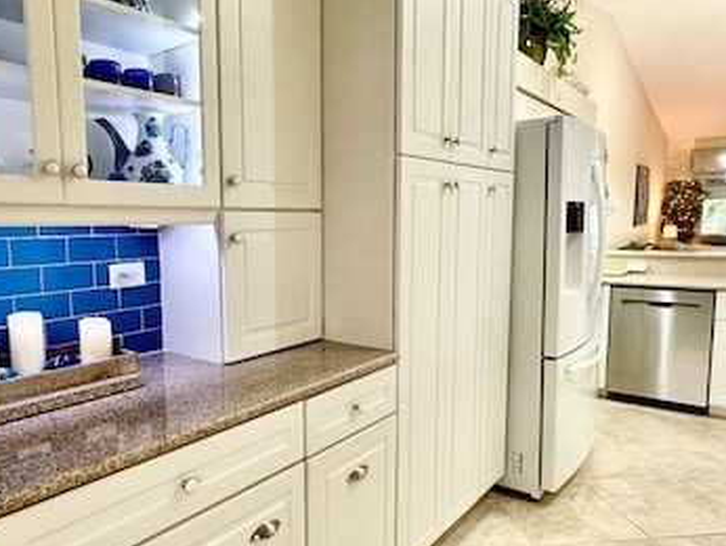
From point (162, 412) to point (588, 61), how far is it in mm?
4437

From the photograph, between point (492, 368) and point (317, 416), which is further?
point (492, 368)

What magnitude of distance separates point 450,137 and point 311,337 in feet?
2.82

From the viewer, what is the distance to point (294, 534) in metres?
1.43

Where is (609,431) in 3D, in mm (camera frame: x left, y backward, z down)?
(-1528, -3609, 1006)

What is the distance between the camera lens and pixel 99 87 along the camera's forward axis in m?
1.28

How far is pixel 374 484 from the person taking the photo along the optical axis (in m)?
1.72

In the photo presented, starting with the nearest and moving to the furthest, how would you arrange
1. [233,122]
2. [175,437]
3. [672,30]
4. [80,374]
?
[175,437] < [80,374] < [233,122] < [672,30]

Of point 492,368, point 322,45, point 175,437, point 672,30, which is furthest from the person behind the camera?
point 672,30

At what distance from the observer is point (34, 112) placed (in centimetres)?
111

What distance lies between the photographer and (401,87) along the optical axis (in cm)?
172

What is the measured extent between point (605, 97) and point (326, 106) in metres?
3.89

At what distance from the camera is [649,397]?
406 centimetres

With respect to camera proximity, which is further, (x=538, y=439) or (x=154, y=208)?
(x=538, y=439)

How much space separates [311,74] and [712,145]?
310 inches

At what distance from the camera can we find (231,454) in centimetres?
122

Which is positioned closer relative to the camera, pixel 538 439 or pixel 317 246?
pixel 317 246

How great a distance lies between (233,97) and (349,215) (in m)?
0.53

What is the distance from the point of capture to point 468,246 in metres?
2.15

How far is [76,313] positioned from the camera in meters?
1.55

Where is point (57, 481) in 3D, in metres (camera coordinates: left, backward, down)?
(0.53, -0.88, 0.36)

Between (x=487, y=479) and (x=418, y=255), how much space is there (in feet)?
3.96

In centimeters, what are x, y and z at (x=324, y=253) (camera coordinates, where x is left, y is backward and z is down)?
(15, -190, -7)
